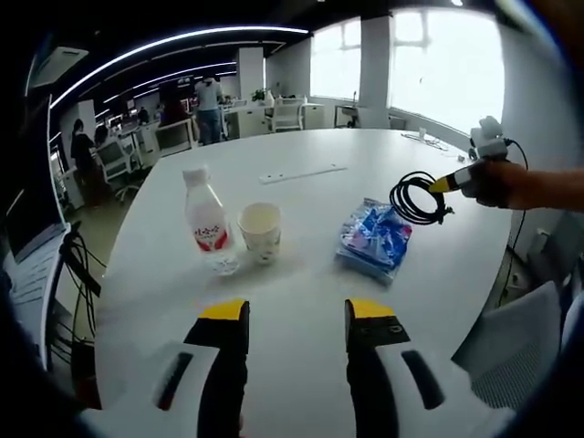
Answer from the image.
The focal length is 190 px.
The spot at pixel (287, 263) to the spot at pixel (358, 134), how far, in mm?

1069 millimetres

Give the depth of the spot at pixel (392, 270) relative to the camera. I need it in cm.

27.0 centimetres

